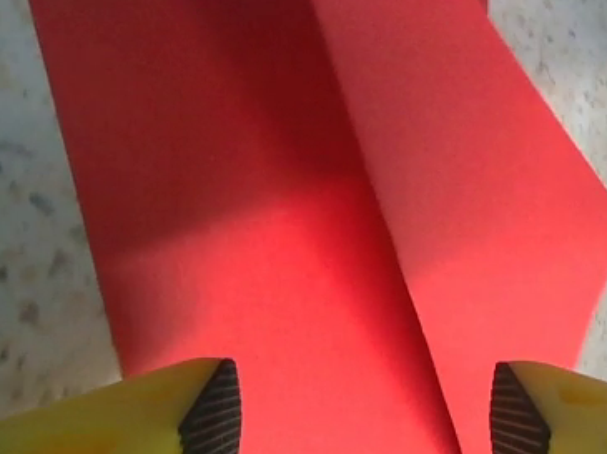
* **tool-frame move to the bright red paper sheet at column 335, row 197:** 0.01 m left, then 0.01 m up, then 0.04 m forward
